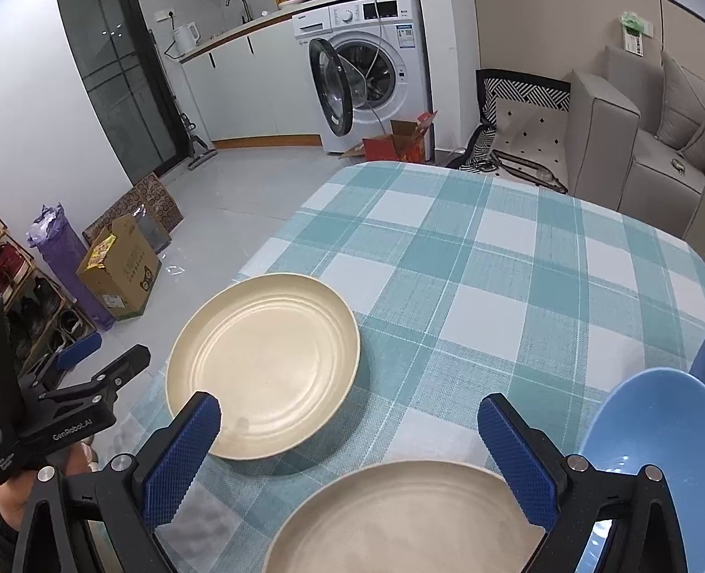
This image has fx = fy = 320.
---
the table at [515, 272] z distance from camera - 12.6 inches.
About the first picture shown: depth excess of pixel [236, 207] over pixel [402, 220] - 41.9 inches.
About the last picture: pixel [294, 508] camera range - 7.7 inches.
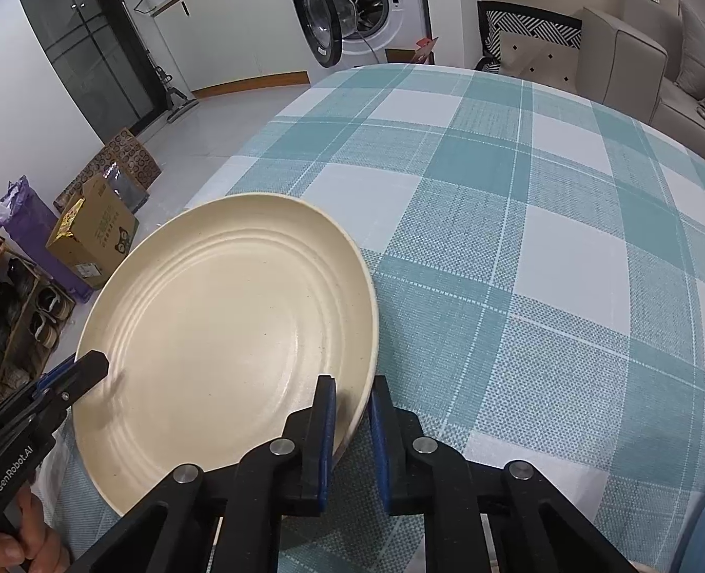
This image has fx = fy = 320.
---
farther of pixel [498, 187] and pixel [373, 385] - Pixel [498, 187].
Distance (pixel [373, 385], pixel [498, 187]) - 6.2 inches.
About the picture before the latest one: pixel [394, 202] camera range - 17.4 inches.
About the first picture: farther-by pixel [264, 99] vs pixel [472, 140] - 11.4 inches.
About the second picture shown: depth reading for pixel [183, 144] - 56.2 inches.
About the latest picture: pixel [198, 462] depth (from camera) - 4.9 inches.
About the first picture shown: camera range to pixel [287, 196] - 56.2 inches.
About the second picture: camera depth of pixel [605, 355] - 4.7 inches.
